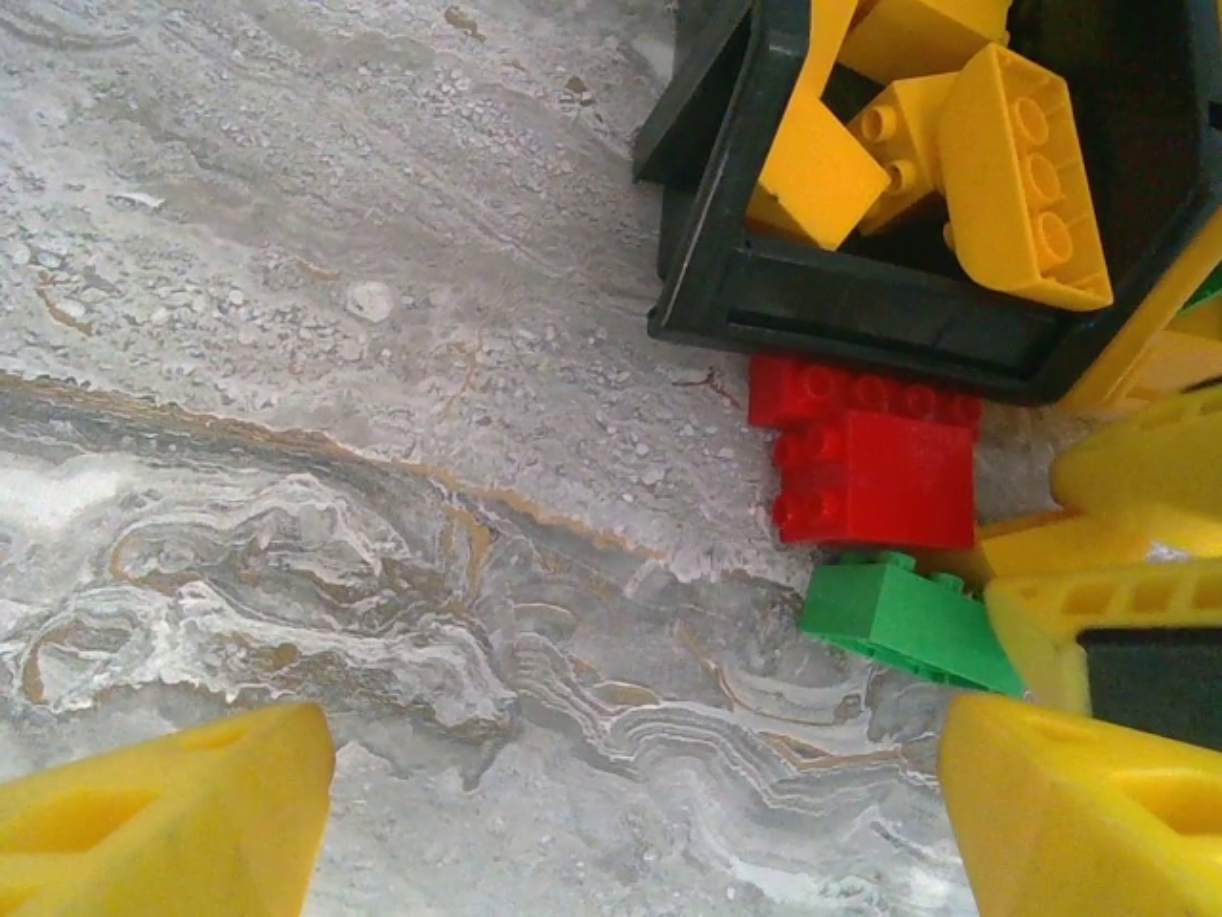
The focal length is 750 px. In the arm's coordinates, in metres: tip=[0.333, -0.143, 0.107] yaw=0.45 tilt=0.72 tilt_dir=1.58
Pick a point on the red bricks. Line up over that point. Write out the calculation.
Red bricks: pixel (869, 449)
Going straight down, the gripper lands at: (497, 679)
Gap right in the picture ≈ 0.085 m
Gap up in the picture ≈ 0.053 m
Picture right, in the arm's axes = (cos(yaw), sin(yaw)) = (cos(0.45), sin(0.45)) = (0.900, 0.435)
Picture up, in the arm's axes = (-sin(yaw), cos(yaw)) = (-0.435, 0.900)
Move = gap right * picture right + gap up * picture up = 0.085 * (0.900, 0.435) + 0.053 * (-0.435, 0.900) = (0.053, 0.085) m
New position = tip + move = (0.333, -0.143) + (0.053, 0.085) = (0.386, -0.058) m
Length of the move = sqrt(0.053^2 + 0.085^2) = 0.100 m
Already lined up (within 0.02 m)? 0.100 >= 0.02, so no
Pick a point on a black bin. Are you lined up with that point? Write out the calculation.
Black bin: pixel (841, 325)
Going straight down, the gripper lands at: (497, 679)
Gap right in the picture ≈ 0.074 m
Gap up in the picture ≈ 0.082 m
Picture right, in the arm's axes = (cos(yaw), sin(yaw)) = (cos(0.45), sin(0.45)) = (0.900, 0.435)
Picture up, in the arm's axes = (-sin(yaw), cos(yaw)) = (-0.435, 0.900)
Move = gap right * picture right + gap up * picture up = 0.074 * (0.900, 0.435) + 0.082 * (-0.435, 0.900) = (0.031, 0.106) m
New position = tip + move = (0.333, -0.143) + (0.031, 0.106) = (0.364, -0.037) m
Length of the move = sqrt(0.031^2 + 0.106^2) = 0.110 m
Lined up (within 0.02 m)? 0.110 >= 0.02, so no
